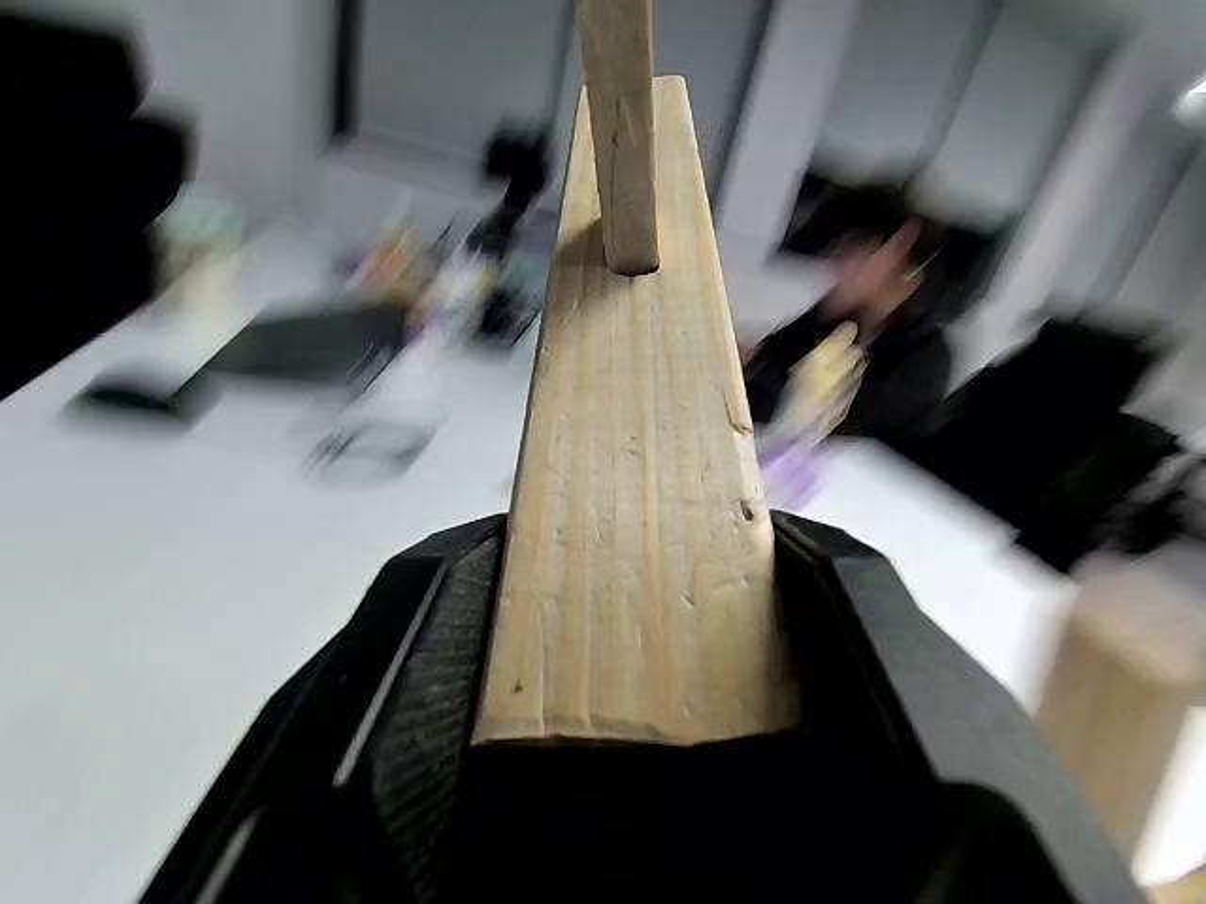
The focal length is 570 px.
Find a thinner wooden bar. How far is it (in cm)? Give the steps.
Pixel: (619, 132)
Endpoints: (593, 138), (655, 137)
Apparent size = √((655 - 593)² + (138 - 137)²) = 62 px
Real size ≈ 1.1 cm
Distance from the camera = focal length · real size / apparent size = 570 · 1.1 / 62 = 10.1 cm
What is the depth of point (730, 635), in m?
0.074
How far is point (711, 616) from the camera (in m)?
0.075
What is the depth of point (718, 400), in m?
0.101
